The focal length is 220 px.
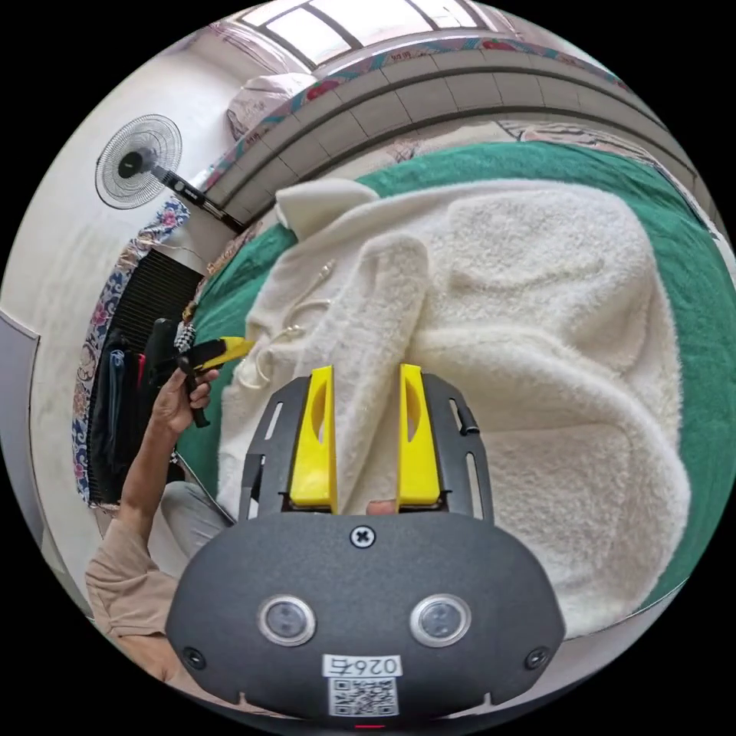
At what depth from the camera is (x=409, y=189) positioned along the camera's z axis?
299mm

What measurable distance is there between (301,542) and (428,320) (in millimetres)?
200

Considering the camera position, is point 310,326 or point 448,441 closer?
point 448,441

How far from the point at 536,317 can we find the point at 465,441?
0.16 meters

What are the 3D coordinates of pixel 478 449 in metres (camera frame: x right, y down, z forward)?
(0.041, 0.028, 0.072)

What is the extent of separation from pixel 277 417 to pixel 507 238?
0.26 meters

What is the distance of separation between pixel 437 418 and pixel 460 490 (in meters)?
0.03

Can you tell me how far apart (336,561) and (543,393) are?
18.1 centimetres

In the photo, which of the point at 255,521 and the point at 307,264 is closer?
the point at 255,521

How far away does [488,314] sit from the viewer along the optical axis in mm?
178

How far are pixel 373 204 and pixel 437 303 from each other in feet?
0.76

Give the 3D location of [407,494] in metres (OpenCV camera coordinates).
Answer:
(0.012, 0.037, 0.061)

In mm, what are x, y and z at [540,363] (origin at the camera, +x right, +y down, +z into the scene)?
(137, -10, 141)

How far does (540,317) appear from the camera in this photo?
0.498ft

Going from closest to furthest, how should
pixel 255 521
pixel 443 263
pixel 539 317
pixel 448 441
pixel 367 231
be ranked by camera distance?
pixel 255 521
pixel 448 441
pixel 539 317
pixel 443 263
pixel 367 231

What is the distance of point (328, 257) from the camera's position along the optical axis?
0.33 meters

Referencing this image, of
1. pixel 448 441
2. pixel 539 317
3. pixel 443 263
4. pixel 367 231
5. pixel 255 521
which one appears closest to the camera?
pixel 255 521

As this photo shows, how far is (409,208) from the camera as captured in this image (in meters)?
0.26

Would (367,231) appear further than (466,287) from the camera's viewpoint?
Yes

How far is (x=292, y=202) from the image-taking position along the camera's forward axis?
33.9 centimetres

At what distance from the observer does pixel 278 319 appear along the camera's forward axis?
356mm

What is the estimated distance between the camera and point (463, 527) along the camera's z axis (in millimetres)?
44

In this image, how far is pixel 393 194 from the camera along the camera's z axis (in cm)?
31.3
